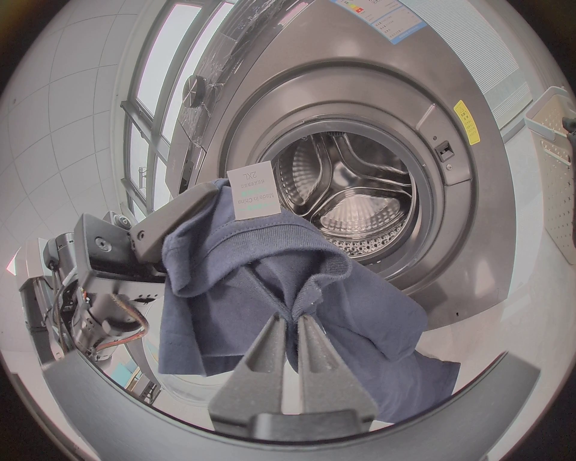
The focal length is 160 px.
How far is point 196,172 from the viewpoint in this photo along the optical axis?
290 mm

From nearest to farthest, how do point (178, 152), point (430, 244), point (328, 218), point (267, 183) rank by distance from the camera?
point (267, 183)
point (430, 244)
point (178, 152)
point (328, 218)

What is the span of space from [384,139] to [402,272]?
9.11 inches

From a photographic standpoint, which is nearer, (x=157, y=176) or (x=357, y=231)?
(x=357, y=231)

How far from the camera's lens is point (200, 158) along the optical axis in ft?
0.87

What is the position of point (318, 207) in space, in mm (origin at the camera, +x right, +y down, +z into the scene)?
(108, -84, 574)

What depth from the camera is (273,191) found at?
0.317 ft

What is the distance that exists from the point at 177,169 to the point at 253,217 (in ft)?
1.10

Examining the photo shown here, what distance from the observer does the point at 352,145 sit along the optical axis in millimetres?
403

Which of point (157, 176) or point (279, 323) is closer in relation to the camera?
point (279, 323)

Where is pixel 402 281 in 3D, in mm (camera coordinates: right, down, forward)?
(223, 103, 256)

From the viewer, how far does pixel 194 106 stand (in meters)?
0.19

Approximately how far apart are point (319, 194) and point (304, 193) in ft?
0.19

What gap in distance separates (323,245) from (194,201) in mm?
86

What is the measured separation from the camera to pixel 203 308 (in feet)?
0.31

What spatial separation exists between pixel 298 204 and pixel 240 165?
0.37m

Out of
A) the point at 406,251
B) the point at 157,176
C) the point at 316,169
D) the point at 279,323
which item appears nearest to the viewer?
the point at 279,323

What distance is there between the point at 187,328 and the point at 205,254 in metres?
0.05

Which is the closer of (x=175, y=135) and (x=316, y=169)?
(x=175, y=135)

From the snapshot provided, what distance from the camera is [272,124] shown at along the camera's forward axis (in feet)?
0.65

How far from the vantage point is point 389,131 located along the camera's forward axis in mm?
146

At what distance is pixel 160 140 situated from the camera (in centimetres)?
121.4

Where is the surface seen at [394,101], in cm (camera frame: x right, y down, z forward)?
(12.2, -14.8, 12.5)
